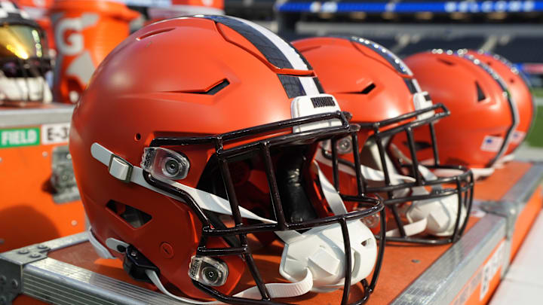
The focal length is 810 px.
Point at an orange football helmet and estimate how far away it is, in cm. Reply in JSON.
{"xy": [216, 165], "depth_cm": 73.8}
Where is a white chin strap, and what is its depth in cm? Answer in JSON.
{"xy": [299, 249], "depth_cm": 71.8}
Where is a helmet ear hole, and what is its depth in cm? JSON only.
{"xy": [129, 214], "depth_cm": 77.0}
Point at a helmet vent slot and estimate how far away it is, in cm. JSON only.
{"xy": [210, 89], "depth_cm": 70.8}
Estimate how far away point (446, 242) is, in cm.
91.2
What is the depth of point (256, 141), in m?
0.69
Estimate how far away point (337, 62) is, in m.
0.94
